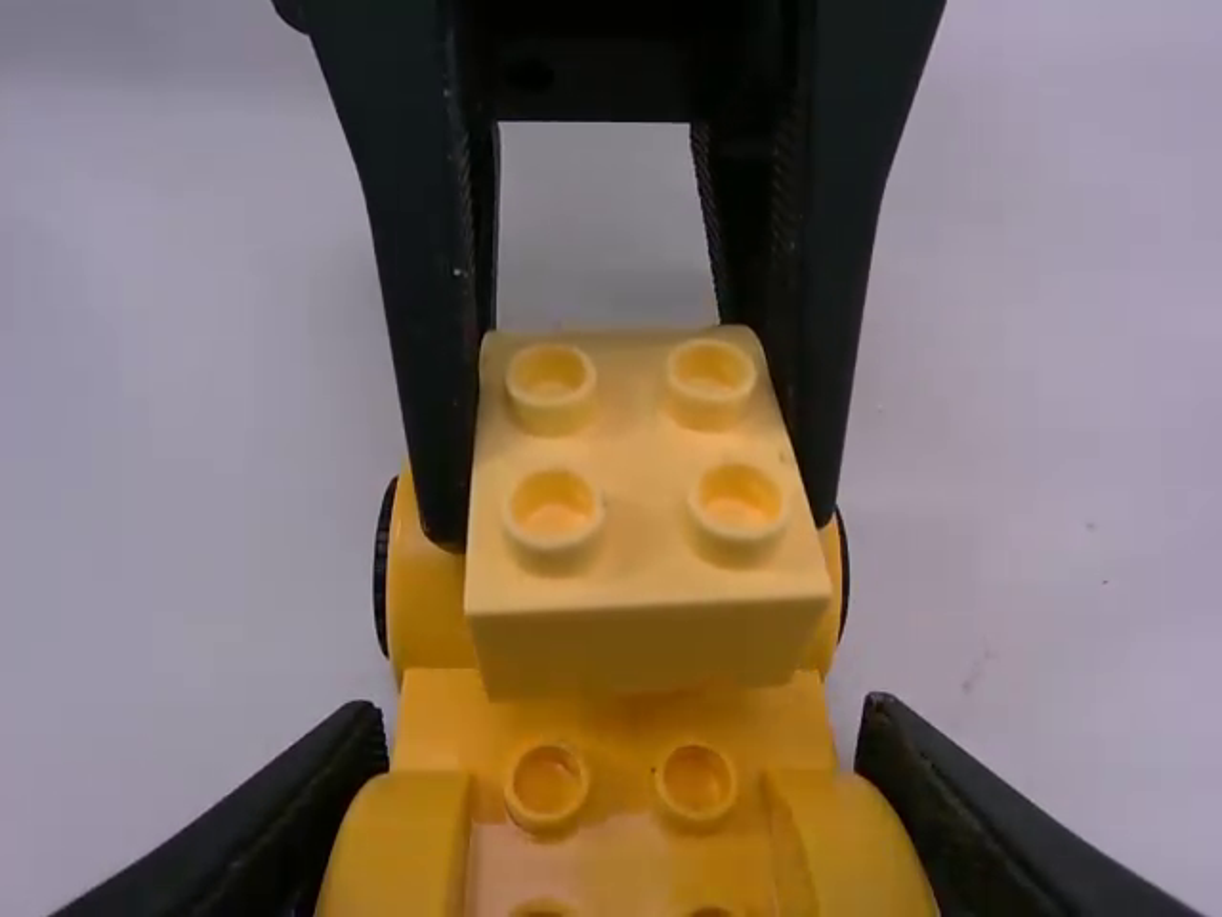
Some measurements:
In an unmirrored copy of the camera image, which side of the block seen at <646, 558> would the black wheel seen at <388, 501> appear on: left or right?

left

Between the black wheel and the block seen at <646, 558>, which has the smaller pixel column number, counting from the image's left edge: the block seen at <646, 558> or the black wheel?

the black wheel

